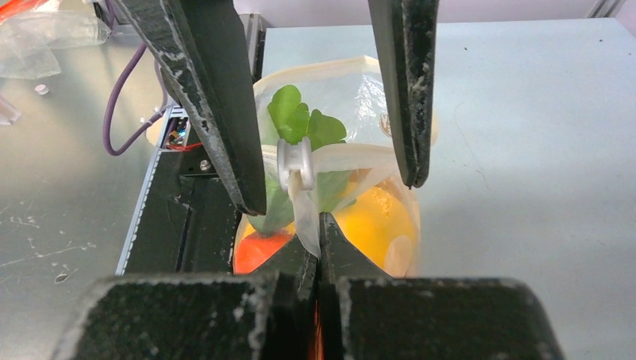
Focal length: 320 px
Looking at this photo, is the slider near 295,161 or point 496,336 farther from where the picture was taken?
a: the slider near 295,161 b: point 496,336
a: the slider near 295,161
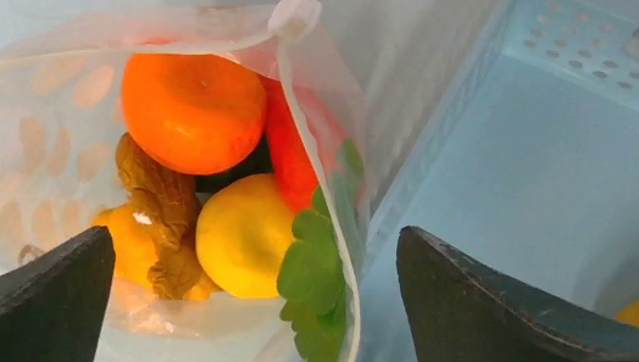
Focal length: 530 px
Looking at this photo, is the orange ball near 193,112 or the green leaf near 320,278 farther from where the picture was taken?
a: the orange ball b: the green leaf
a: the orange ball
